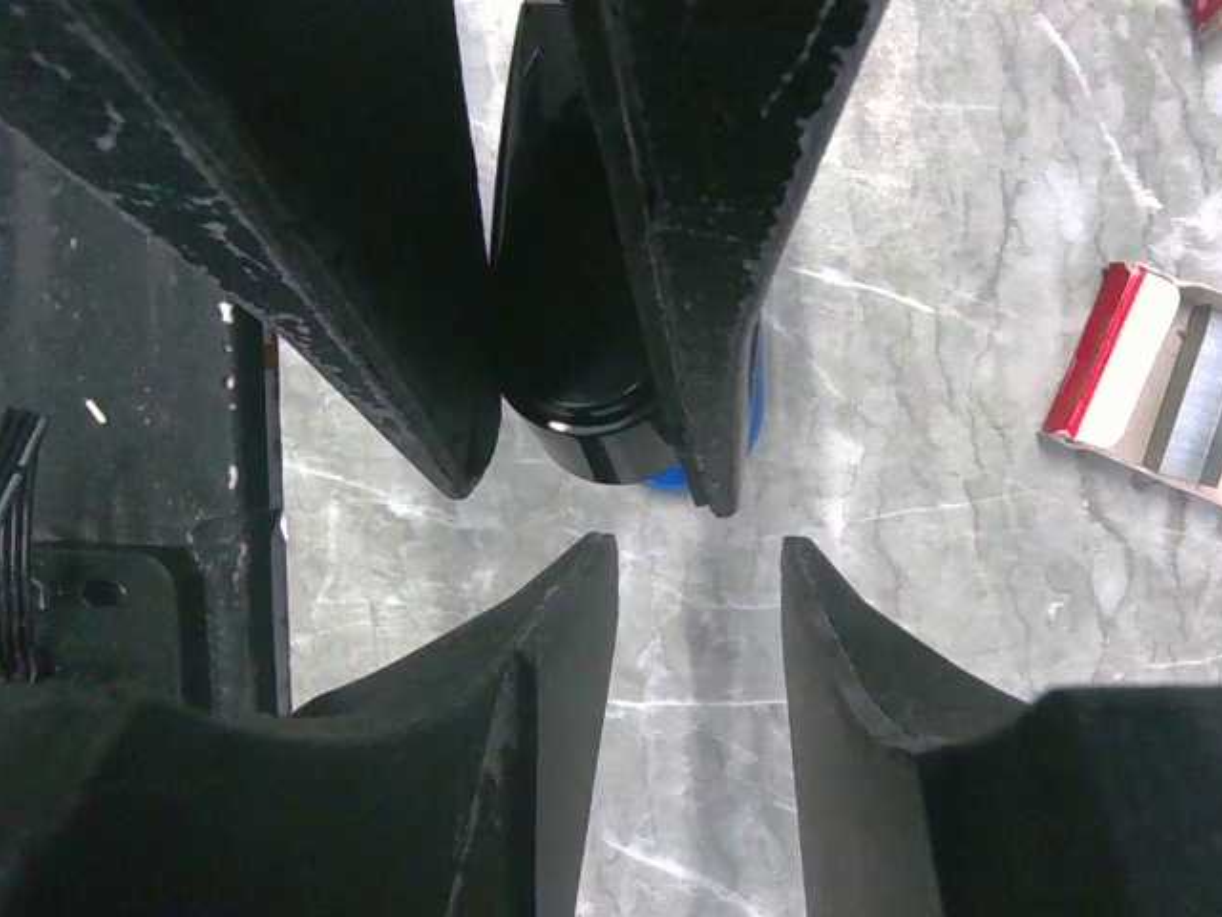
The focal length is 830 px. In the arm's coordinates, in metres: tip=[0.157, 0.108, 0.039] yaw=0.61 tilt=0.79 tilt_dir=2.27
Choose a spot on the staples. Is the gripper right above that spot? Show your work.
Staples: at (1219, 394)
Where the gripper would land: (716, 524)
Gap right in the image ≈ 0.102 m
Gap up in the image ≈ 0.030 m
Image right, in the arm's axes = (cos(yaw), sin(yaw)) = (cos(0.61), sin(0.61)) = (0.820, 0.573)
Image up, in the arm's axes = (-sin(yaw), cos(yaw)) = (-0.573, 0.820)
Move = gap right * image right + gap up * image up = 0.102 * (0.820, 0.573) + 0.030 * (-0.573, 0.820) = (0.066, 0.083) m
New position = tip + move = (0.157, 0.108) + (0.066, 0.083) = (0.223, 0.191) m
Distance to move = sqrt(0.066^2 + 0.083^2) = 0.106 m
Lined up (within 0.02 m)? 0.106 >= 0.02, so no
